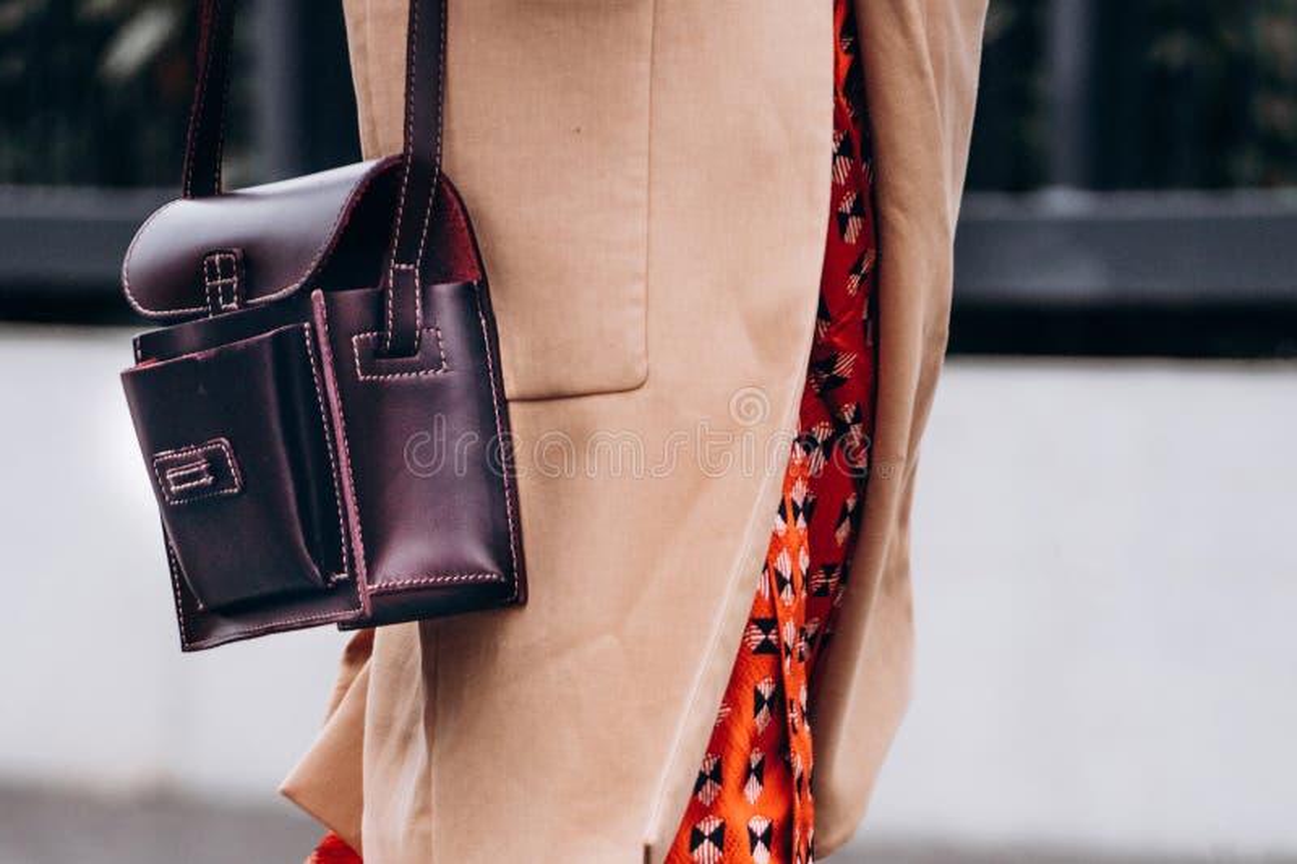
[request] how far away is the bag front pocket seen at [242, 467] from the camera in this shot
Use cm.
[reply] roughly 150 cm
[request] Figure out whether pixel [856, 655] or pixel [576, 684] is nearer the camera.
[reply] pixel [576, 684]
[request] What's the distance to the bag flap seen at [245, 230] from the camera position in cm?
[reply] roughly 154 cm
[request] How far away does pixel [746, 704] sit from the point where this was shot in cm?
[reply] roughly 159 cm
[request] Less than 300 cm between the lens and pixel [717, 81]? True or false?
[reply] true
